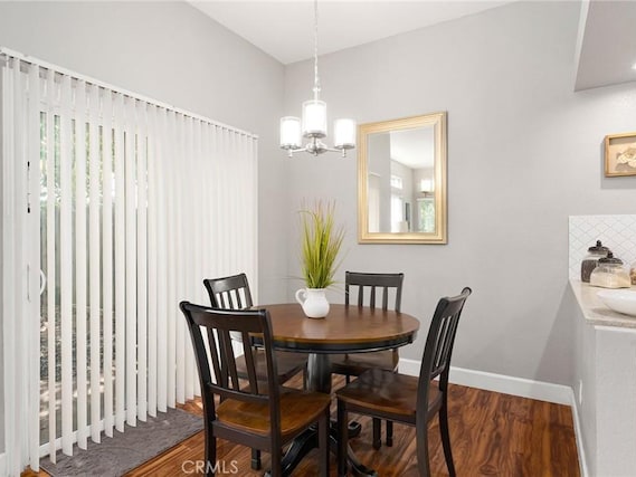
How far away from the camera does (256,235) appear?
3708 mm

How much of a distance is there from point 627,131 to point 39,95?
11.8ft

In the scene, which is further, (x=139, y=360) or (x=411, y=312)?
(x=411, y=312)

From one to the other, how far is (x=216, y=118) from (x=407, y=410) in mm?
2677

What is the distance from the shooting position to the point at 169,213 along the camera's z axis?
9.29 feet

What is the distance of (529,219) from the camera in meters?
3.06

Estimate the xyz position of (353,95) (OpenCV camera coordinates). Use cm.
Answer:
(34, -136, 380)

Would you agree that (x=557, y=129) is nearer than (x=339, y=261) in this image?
Yes

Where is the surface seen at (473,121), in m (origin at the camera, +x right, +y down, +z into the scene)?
(1.25, -0.95, 3.26)

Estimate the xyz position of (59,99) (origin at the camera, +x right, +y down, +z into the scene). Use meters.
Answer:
(-1.44, -0.77, 2.19)

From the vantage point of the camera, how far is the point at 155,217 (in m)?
2.74

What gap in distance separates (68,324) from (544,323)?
10.5ft

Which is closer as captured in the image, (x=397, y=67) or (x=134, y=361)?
(x=134, y=361)

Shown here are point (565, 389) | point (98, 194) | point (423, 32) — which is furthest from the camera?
point (423, 32)

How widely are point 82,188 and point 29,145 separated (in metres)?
0.33

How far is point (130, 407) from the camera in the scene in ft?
8.27

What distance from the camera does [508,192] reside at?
3130 millimetres

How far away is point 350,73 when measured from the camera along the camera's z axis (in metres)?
3.82

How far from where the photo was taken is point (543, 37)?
2.99 meters

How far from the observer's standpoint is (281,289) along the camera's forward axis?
13.6 ft

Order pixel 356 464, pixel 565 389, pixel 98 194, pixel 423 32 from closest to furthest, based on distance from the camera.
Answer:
pixel 356 464
pixel 98 194
pixel 565 389
pixel 423 32

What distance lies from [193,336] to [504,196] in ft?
8.39

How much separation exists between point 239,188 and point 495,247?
7.15 ft
